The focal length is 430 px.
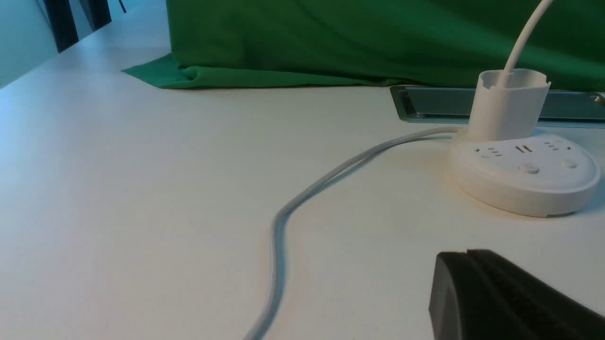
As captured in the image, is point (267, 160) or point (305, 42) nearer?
point (267, 160)

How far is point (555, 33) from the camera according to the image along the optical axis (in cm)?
55.7

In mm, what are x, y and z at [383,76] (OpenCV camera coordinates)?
(114, -145, 623)

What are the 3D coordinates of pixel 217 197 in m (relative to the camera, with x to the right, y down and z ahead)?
(-0.082, 0.021, 0.402)

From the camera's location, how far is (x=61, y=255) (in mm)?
338

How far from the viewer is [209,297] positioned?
0.305 meters

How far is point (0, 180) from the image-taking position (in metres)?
0.422

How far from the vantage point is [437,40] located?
0.578 m

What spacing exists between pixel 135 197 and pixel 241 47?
0.307 m

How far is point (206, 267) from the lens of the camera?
0.328 meters

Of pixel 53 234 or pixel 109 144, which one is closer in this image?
pixel 53 234

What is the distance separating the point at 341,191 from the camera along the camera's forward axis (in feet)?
1.351

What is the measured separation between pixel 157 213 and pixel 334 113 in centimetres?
26.6

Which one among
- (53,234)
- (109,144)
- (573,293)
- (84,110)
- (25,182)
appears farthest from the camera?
(84,110)

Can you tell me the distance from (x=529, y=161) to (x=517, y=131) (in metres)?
0.043

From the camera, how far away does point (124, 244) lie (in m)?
0.349

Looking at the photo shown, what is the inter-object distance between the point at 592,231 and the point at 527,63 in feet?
0.938

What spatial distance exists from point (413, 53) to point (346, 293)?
0.402 m

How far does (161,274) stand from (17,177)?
22.0cm

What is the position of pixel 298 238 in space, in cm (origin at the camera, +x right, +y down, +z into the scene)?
(-0.5, 5.3, 35.6)

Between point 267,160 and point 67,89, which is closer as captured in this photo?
point 267,160

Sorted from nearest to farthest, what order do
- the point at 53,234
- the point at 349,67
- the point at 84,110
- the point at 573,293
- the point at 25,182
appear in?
1. the point at 573,293
2. the point at 53,234
3. the point at 25,182
4. the point at 84,110
5. the point at 349,67

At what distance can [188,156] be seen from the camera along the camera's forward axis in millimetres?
462
